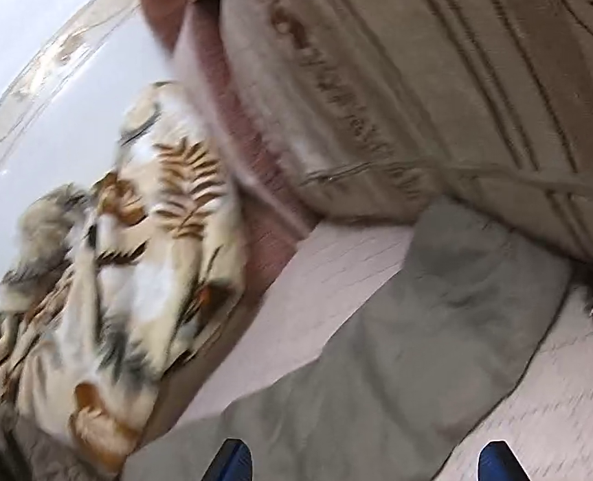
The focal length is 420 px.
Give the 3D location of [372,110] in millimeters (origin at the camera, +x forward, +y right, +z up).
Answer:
(303, 52, 99)

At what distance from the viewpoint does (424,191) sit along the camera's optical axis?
332mm

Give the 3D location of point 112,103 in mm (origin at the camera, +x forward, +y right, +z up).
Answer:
(773, -375, 291)

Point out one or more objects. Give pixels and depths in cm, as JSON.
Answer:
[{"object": "striped floral cushion", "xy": [577, 34], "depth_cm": 11.8}]

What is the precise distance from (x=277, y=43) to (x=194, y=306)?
0.313 metres

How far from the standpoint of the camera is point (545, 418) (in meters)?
0.189

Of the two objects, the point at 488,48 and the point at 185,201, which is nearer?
the point at 488,48

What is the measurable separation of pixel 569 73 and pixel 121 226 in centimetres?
59.2

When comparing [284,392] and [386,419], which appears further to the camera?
[284,392]

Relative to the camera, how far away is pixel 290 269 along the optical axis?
573mm

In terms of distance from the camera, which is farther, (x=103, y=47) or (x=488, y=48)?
(x=103, y=47)

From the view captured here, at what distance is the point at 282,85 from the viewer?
0.408 meters

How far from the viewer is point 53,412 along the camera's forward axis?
1.670ft

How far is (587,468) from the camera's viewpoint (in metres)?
0.150

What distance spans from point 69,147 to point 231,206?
0.461m

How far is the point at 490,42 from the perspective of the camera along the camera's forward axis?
163 millimetres

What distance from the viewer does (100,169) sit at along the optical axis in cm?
78.2

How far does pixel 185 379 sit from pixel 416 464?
39.3 cm
